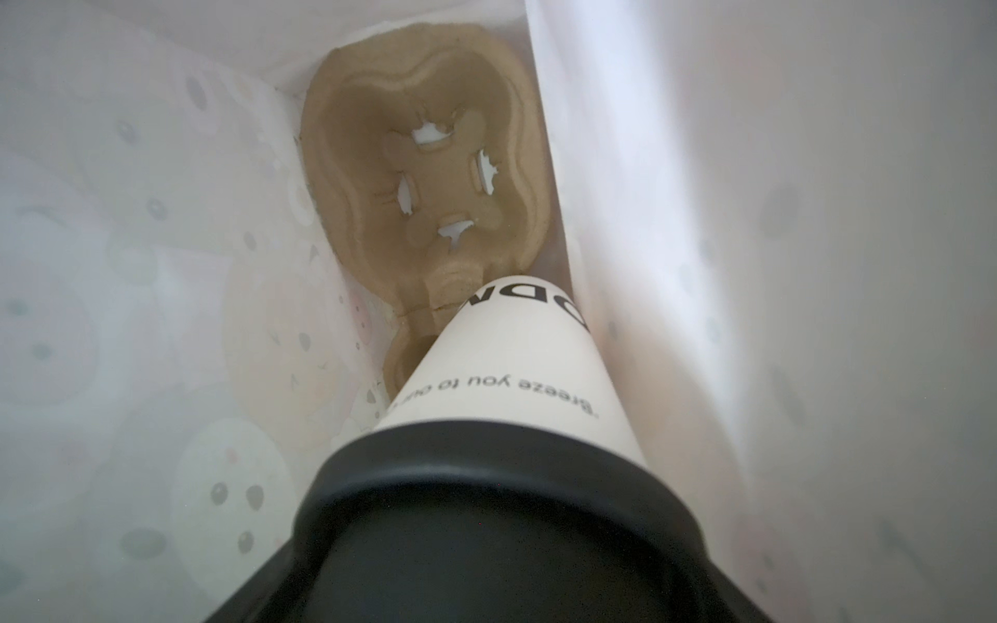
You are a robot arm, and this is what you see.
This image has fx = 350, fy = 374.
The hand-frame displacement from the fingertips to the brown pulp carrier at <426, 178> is 36 mm left, 70 mm up and 141 mm forward.
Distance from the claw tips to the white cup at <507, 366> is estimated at 43 mm.
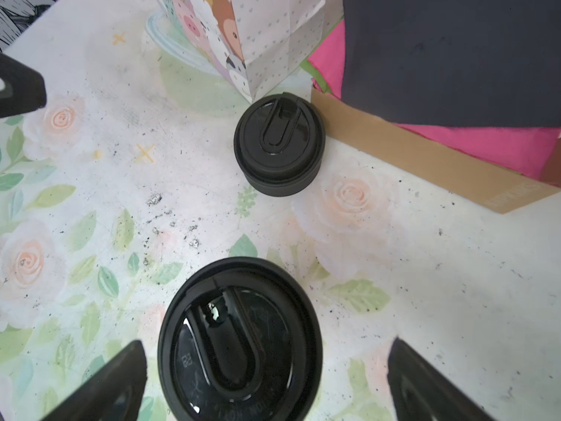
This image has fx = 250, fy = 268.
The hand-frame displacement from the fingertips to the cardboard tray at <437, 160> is 147 mm right, 26 mm up and 150 mm forward.
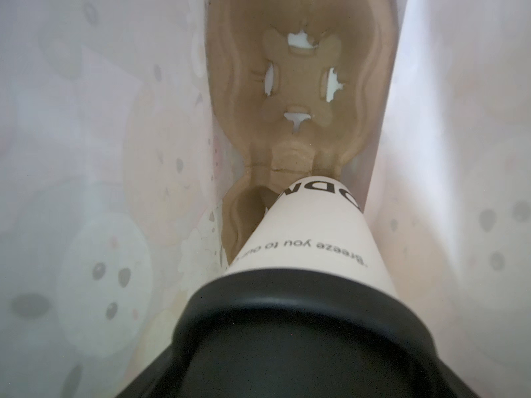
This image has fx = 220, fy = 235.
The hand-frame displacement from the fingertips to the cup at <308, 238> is 3 mm right, 46 mm up and 0 mm forward.
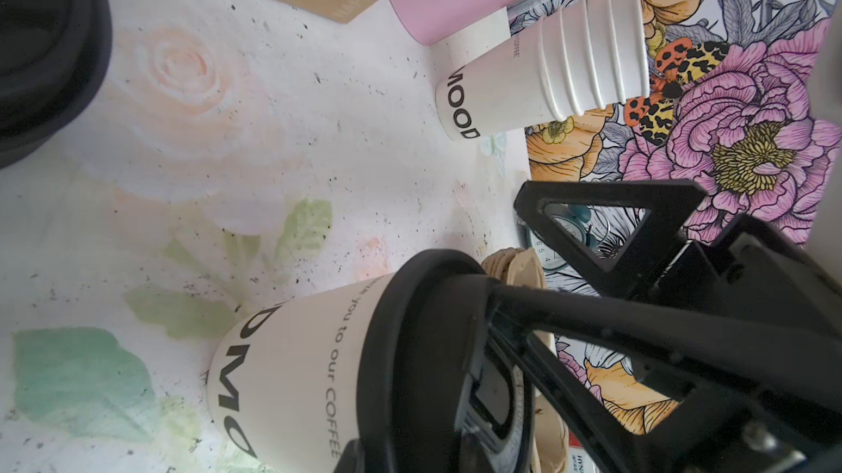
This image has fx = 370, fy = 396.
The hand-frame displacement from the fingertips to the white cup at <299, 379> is 35 mm left, 6 mm up and 21 mm forward.
